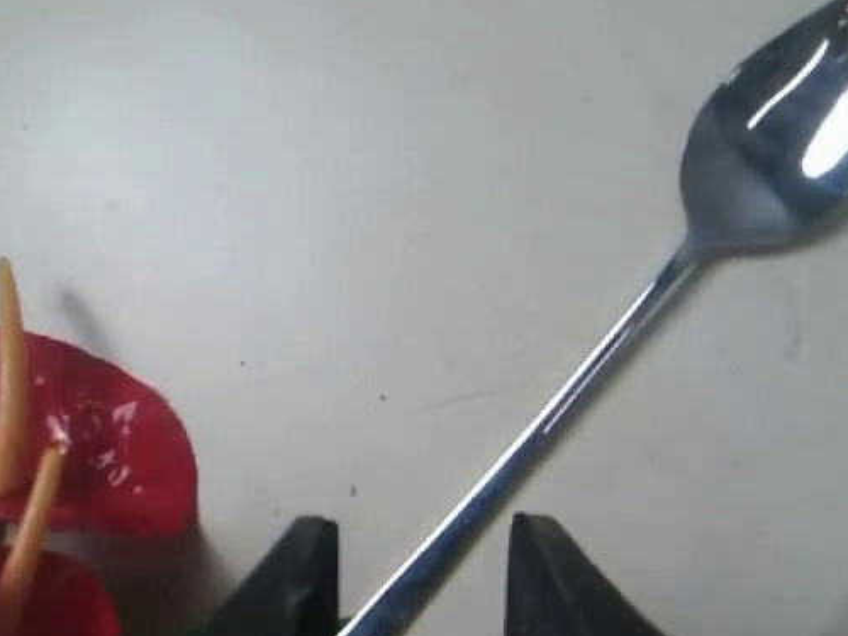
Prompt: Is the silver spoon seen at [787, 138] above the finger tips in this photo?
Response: Yep

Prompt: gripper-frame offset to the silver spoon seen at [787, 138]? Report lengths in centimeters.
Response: Right: 8.1 cm; up: 5.1 cm; forward: 9.0 cm

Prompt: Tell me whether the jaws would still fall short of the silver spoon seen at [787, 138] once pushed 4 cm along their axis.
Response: Yep

